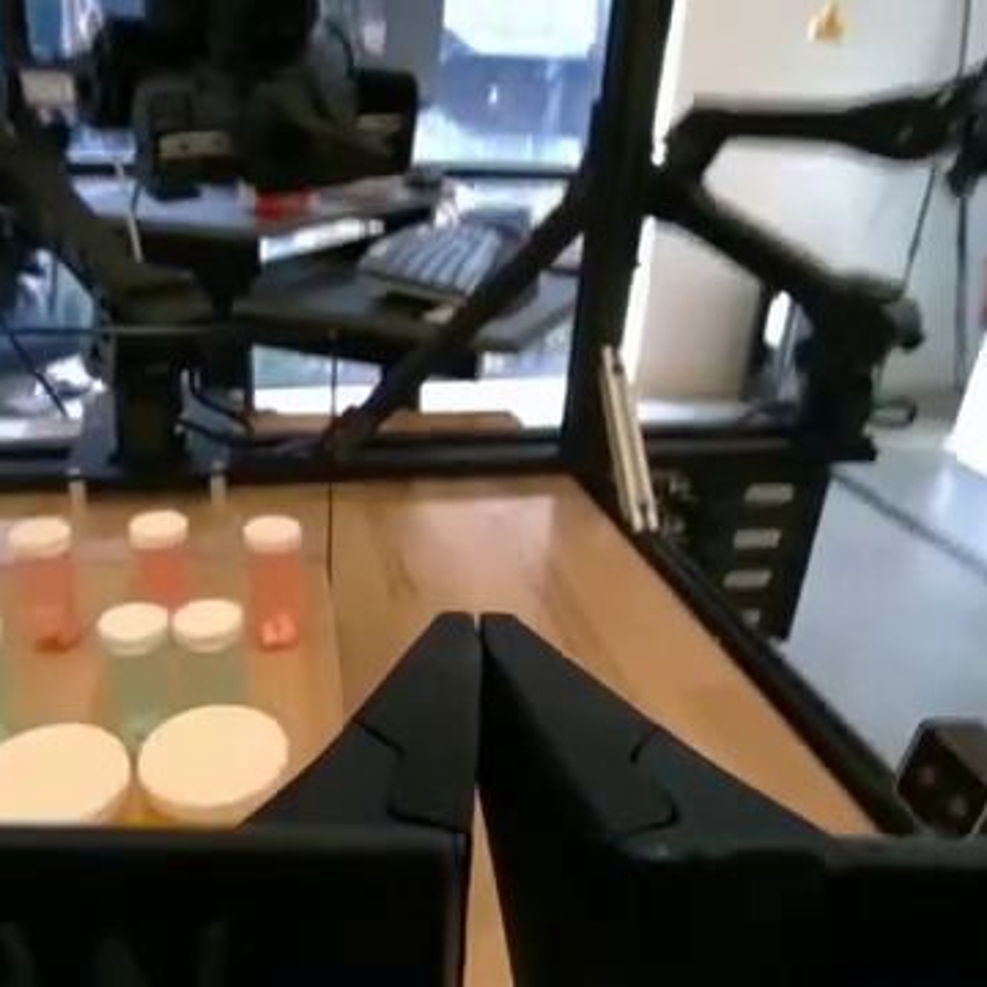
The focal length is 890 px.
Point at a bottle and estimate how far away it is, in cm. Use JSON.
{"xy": [42, 538], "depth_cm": 40.1}
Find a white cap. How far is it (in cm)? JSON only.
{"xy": [53, 780], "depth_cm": 25.6}
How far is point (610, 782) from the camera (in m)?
0.06
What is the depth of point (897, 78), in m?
2.53
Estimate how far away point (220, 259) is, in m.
1.09
